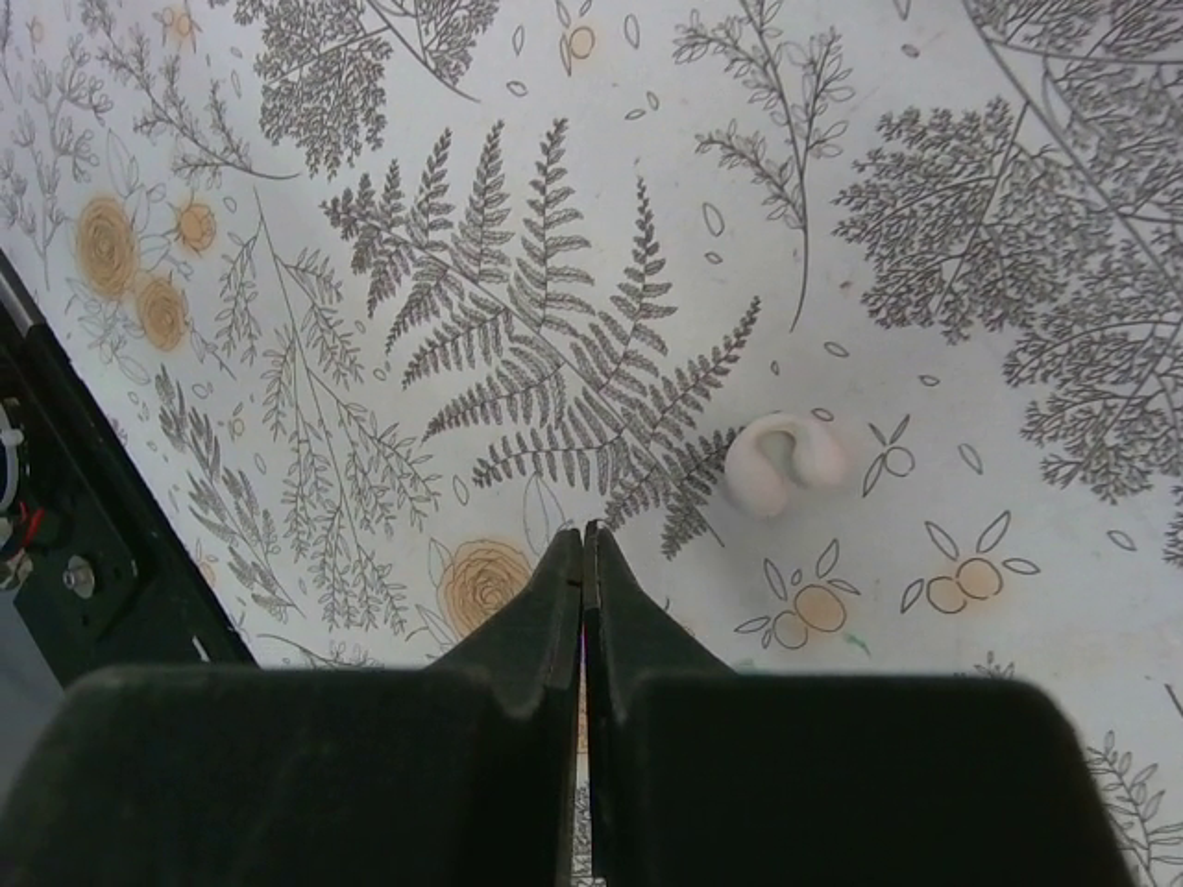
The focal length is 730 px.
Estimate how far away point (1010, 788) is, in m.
0.031
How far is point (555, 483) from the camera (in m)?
0.209
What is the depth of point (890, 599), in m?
0.172
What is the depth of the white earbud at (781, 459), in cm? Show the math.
True size ≈ 2.8 cm
Edge pixels: (728, 487), (830, 434)
Size in pixels = √((830 − 728)² + (487 − 434)²) = 115 px
Distance = focal length × true size ÷ size in pixels = 730 × 2.8 ÷ 115 = 17.8 cm
